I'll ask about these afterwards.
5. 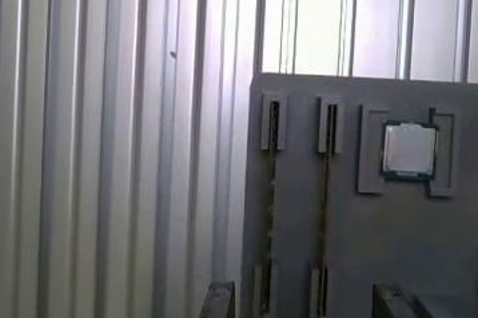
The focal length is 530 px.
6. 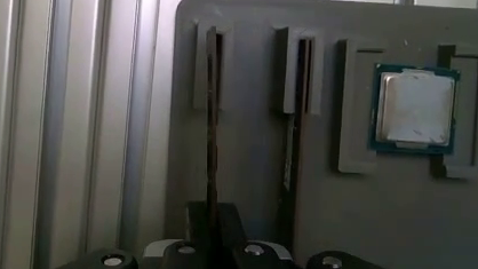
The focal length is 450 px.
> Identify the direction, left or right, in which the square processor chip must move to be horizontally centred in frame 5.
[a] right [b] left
b
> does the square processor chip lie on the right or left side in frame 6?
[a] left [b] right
b
